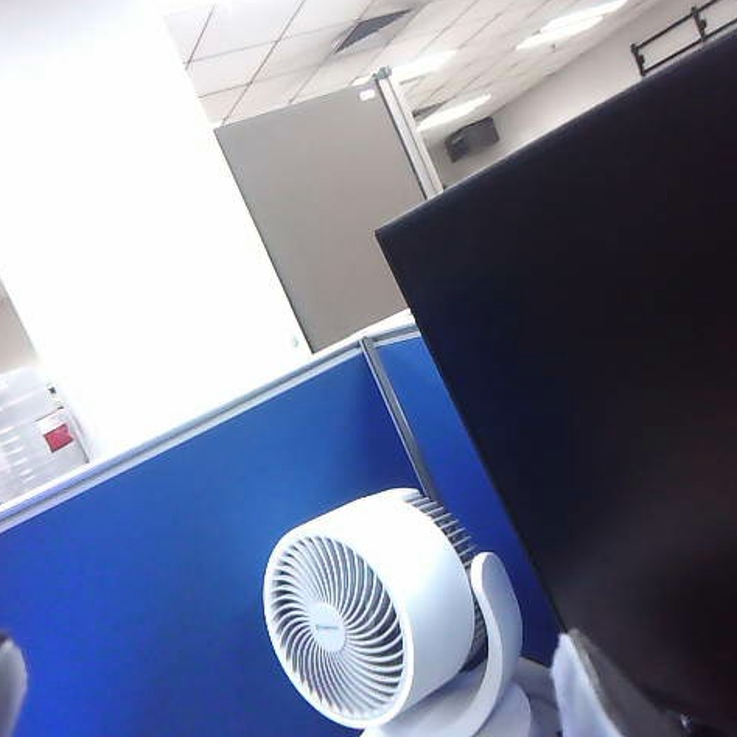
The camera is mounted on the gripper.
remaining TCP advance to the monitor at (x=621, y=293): 238 mm
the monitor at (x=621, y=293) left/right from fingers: right 129 mm
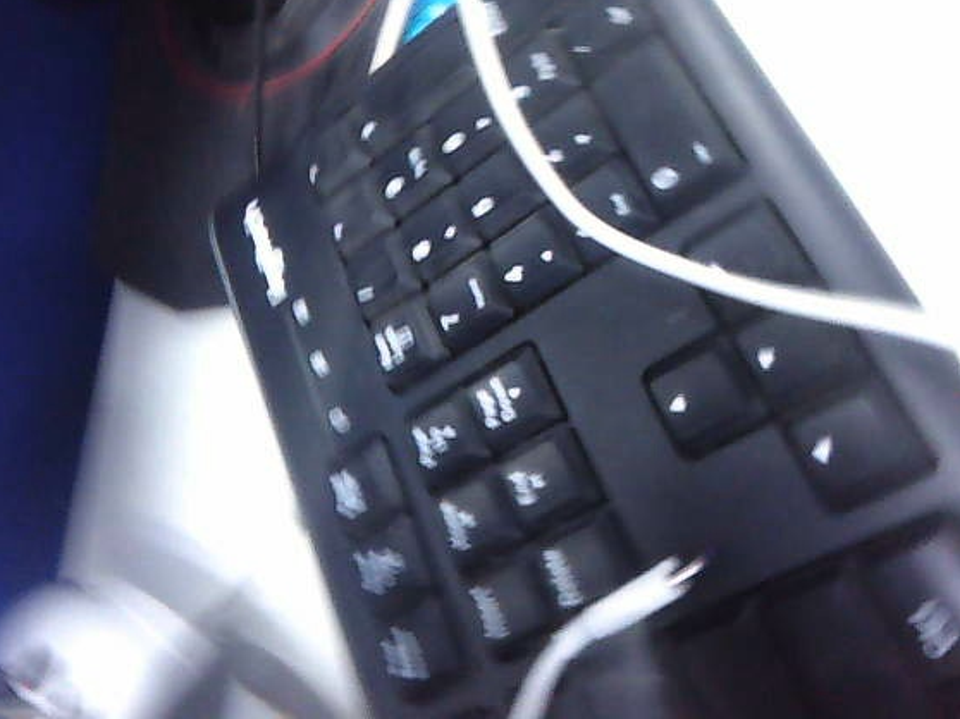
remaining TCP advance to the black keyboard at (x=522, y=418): 72 mm
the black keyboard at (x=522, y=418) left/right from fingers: right 13 mm
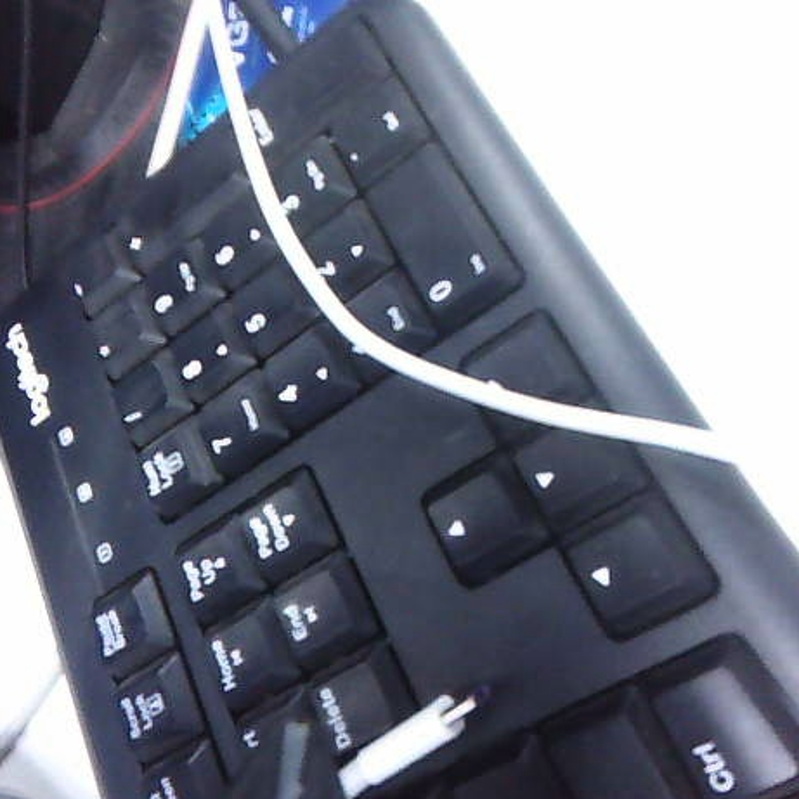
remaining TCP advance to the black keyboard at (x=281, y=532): 65 mm
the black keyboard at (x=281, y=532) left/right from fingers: left 10 mm
